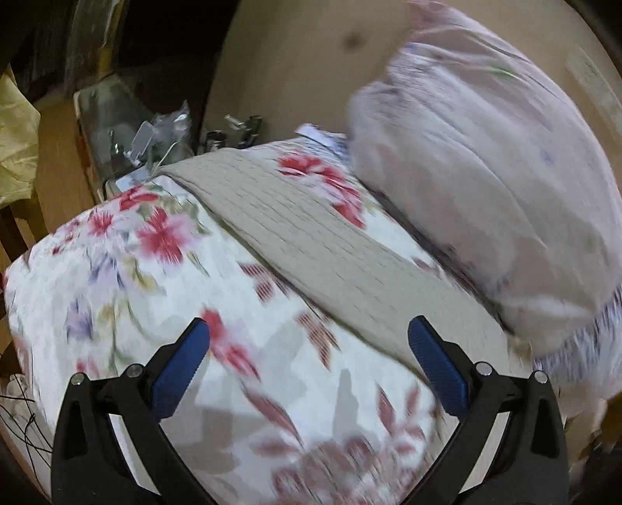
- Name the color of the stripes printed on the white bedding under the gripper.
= It has flowers and leaves, not stripes.
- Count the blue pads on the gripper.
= There are two blue pads, one on each gripper finger.
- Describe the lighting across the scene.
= The bedding is fairly well lit with soft shadows, while the upper left background is dark.
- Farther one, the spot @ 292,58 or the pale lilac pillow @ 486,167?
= spot @ 292,58
